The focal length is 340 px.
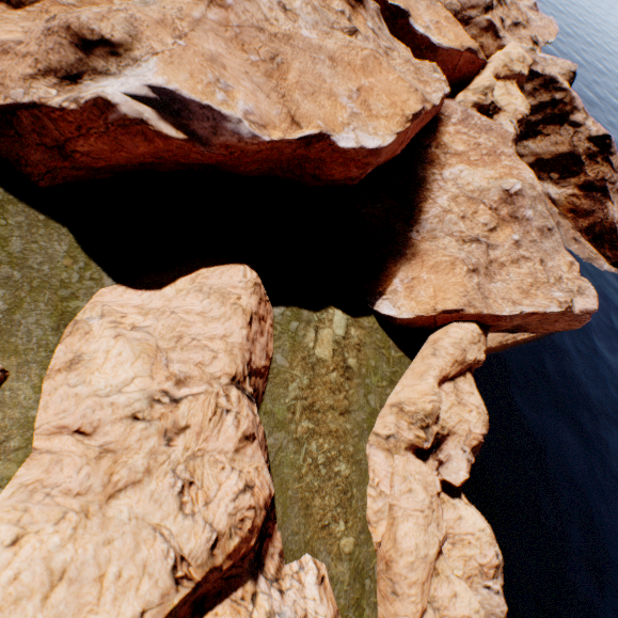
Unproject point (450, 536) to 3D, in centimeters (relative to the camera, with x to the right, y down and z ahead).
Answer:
(966, 1549, 2373)

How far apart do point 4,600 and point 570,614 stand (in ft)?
118

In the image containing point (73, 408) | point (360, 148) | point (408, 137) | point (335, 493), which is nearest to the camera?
point (73, 408)

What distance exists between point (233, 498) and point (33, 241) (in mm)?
13894

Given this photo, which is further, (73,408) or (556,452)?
(556,452)

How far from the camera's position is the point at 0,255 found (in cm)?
1399

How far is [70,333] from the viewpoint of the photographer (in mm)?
14420

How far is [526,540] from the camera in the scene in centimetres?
2752

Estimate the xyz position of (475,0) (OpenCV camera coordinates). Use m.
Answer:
(27.07, -50.20, 55.23)

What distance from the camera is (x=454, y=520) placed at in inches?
952

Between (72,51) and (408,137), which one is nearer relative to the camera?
(72,51)

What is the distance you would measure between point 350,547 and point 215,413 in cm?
1194

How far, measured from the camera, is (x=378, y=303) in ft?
91.8

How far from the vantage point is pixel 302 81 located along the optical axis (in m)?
21.9

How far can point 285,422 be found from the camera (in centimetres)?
1955

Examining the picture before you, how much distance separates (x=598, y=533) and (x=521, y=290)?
22.4m

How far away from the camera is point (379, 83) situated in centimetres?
2424

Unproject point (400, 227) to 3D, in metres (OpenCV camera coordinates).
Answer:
(8.48, -7.51, 31.66)

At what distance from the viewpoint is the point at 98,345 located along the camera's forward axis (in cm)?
1376

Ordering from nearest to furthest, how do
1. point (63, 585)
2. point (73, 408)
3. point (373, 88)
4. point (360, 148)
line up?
point (63, 585) < point (73, 408) < point (360, 148) < point (373, 88)

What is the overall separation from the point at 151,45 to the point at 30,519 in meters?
19.4

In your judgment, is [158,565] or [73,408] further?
[73,408]

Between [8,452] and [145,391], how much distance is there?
15.1 feet
